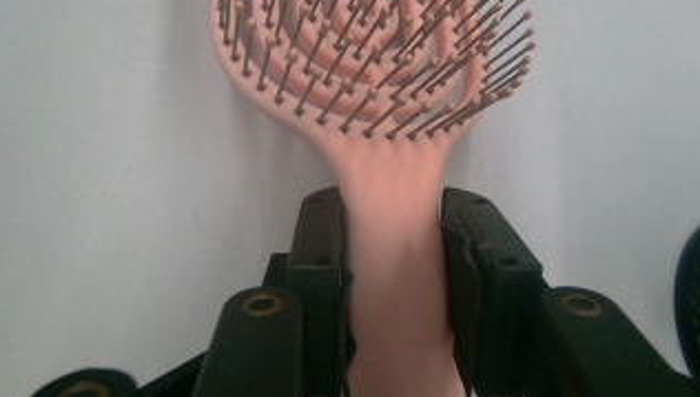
depth gap the surface at <52, 355> vs the surface at <517, 358> - 4 cm
the hairbrush at pixel <379, 32> range from camera - 9 cm
relative depth the surface at <165, 171> wrt the surface at <269, 52> - 4 cm
3D distance between the surface at <52, 355> and the hairbrush at pixel <379, 32> - 10 cm
spatial distance the surface at <517, 358> to the surface at <362, 278> - 3 cm
farther from viewpoint the surface at <129, 367> vs the surface at <415, 364> - The surface at <129, 367>
distance the surface at <129, 367> to the surface at <165, 171> - 5 cm
